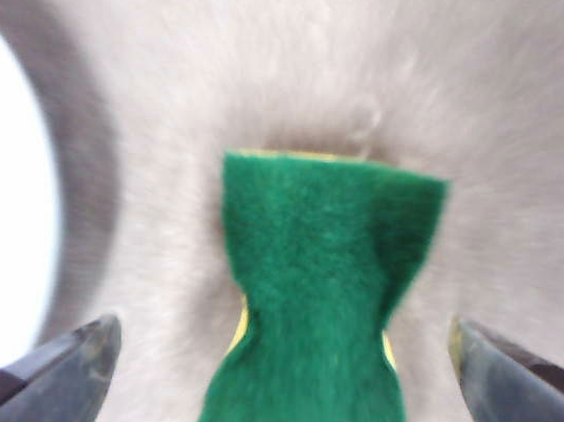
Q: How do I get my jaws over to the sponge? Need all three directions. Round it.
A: 1cm right, 2cm up and 1cm forward
